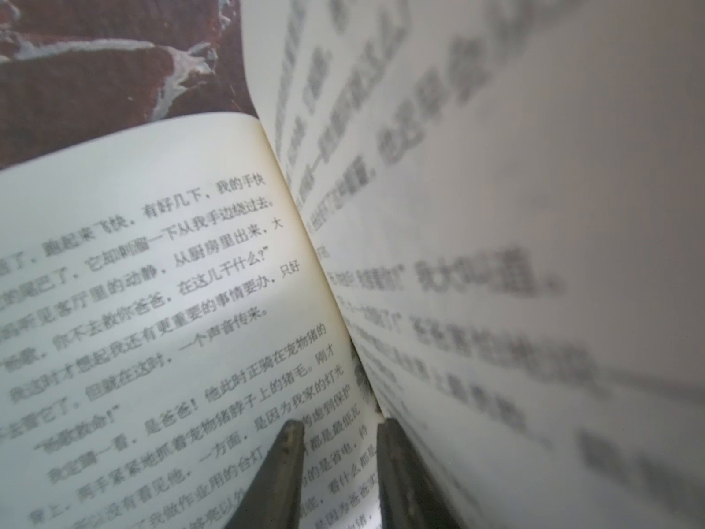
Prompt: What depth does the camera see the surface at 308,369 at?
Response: 9.7 cm.

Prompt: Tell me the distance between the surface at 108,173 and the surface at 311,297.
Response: 7.1 cm.

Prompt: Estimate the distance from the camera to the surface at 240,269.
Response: 9.1 cm.

